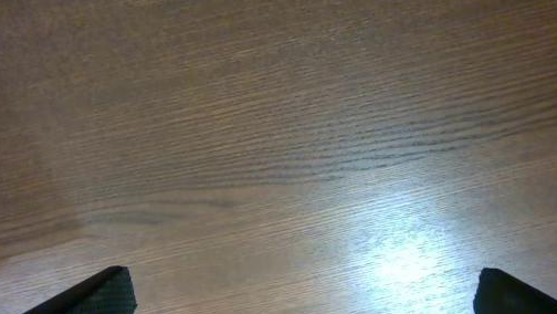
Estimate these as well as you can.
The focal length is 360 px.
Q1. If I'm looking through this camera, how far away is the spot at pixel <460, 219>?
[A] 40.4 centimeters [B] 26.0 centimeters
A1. [B] 26.0 centimeters

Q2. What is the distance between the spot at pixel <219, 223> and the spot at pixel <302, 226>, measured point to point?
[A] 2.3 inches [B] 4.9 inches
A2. [A] 2.3 inches

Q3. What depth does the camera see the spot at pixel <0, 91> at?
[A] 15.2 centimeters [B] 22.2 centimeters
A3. [B] 22.2 centimeters

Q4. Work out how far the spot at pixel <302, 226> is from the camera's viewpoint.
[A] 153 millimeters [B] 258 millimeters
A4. [B] 258 millimeters

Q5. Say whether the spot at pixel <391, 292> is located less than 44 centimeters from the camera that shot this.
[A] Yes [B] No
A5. [A] Yes

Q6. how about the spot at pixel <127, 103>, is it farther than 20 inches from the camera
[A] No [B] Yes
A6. [A] No

